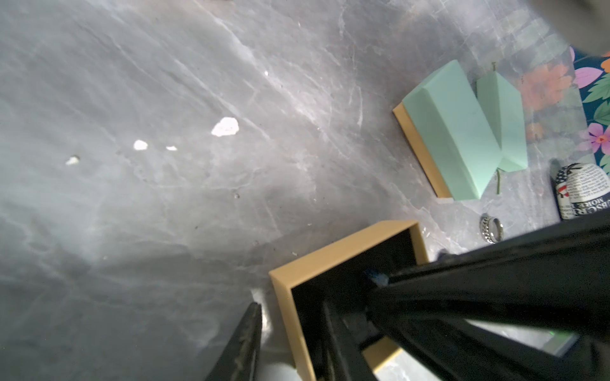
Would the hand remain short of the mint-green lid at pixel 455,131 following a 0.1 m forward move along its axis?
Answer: No
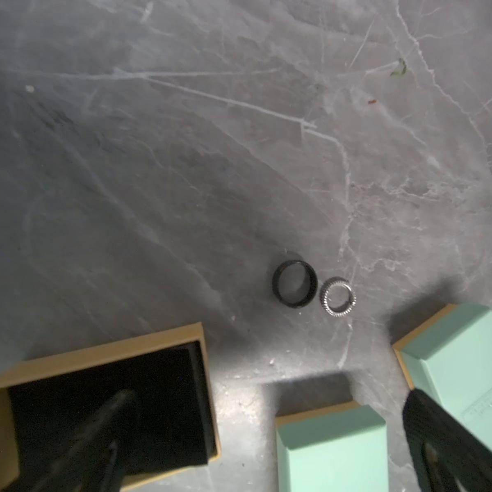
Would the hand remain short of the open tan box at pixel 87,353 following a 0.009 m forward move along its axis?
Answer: Yes
